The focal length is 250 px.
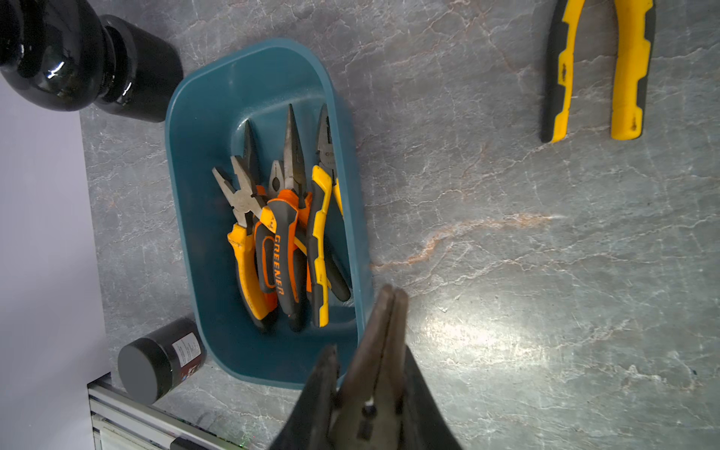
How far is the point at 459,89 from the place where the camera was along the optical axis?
0.199 metres

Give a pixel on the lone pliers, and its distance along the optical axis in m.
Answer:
(631, 78), 0.155 m

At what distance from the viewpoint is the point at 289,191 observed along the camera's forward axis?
0.211 metres

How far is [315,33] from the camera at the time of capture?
0.764 feet

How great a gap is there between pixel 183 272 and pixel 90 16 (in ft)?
0.817

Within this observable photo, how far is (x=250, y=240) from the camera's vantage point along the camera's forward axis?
23.6cm

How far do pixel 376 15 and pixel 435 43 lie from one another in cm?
5.7

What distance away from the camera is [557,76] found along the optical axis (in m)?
0.167

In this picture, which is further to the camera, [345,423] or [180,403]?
[180,403]

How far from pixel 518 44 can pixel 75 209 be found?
60.6cm

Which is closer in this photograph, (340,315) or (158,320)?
(340,315)

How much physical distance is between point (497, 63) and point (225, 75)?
0.704 feet

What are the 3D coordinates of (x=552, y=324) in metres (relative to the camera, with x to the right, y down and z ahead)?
(0.147, 0.076, 0.194)

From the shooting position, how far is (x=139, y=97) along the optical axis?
0.260m

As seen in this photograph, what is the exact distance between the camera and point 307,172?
24.6cm

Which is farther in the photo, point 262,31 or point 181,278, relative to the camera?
point 181,278

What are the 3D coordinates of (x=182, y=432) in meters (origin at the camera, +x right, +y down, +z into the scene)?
(-0.259, 0.287, 0.363)

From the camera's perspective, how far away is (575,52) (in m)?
0.173
